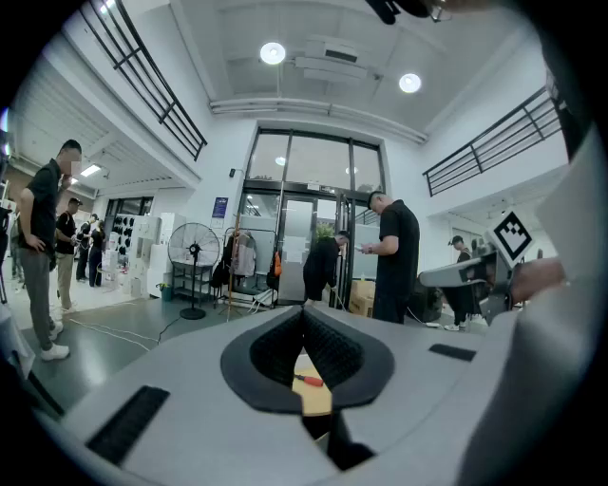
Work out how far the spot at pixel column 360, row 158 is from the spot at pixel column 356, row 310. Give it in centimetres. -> 381 cm.
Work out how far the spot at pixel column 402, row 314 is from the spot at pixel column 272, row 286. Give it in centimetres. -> 213 cm.
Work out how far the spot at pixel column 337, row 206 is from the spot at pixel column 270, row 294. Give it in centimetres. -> 243 cm.
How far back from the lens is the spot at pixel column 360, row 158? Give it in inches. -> 138 in.
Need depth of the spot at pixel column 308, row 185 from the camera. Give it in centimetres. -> 317 cm.
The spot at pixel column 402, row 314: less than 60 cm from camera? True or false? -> False.
